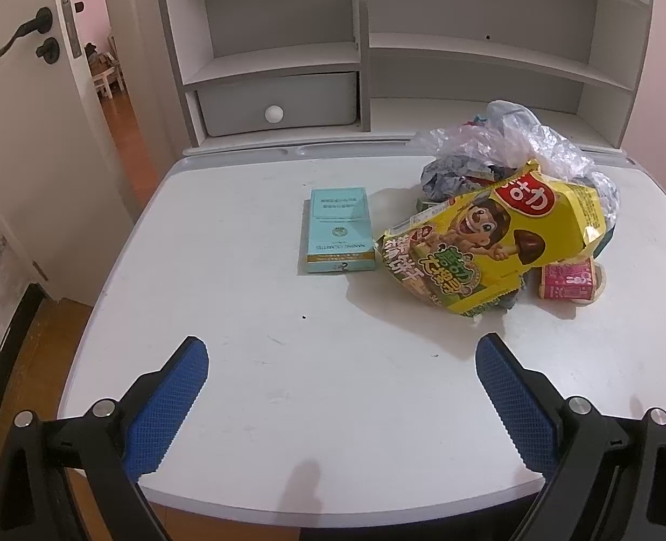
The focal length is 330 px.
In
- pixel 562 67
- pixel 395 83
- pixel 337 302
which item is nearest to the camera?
pixel 337 302

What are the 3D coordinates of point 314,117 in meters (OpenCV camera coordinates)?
(-0.026, -0.215, 0.431)

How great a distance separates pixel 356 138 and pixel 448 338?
11.93 inches

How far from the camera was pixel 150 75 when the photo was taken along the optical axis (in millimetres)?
471

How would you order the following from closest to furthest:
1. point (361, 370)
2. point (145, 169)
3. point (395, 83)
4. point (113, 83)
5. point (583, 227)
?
point (583, 227)
point (361, 370)
point (395, 83)
point (145, 169)
point (113, 83)

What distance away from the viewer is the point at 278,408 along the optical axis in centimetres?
19.7

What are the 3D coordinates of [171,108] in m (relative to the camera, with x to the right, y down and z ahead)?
(-0.314, -0.306, 0.527)

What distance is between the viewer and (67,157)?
1.601 ft

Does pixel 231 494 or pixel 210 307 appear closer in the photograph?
pixel 231 494

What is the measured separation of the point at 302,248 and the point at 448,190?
0.139 m

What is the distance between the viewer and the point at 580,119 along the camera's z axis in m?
0.490

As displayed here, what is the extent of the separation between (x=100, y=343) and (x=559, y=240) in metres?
0.347

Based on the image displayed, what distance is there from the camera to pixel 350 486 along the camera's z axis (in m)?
0.162

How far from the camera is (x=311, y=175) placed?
1.202 feet

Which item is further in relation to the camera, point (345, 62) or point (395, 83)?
point (395, 83)

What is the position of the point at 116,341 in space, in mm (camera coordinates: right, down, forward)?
(-181, 63, 229)

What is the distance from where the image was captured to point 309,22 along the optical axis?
16.48 inches

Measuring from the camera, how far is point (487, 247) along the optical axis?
0.193 m

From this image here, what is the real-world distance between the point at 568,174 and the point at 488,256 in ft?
0.363

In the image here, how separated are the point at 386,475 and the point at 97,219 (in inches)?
30.43

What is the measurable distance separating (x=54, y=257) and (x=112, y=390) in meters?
0.985

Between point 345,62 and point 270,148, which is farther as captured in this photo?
point 270,148

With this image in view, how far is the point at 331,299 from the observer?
252 mm
